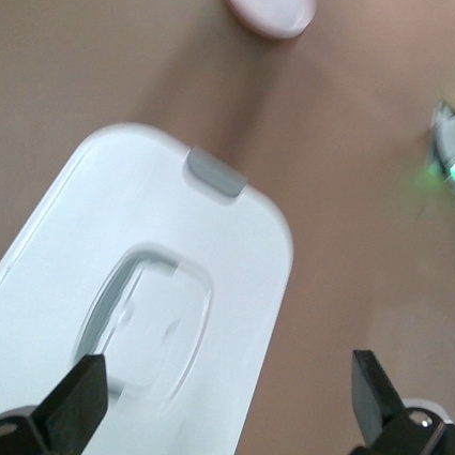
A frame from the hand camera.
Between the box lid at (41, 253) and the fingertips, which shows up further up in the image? the box lid at (41, 253)
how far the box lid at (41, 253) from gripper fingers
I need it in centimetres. 22.6 cm
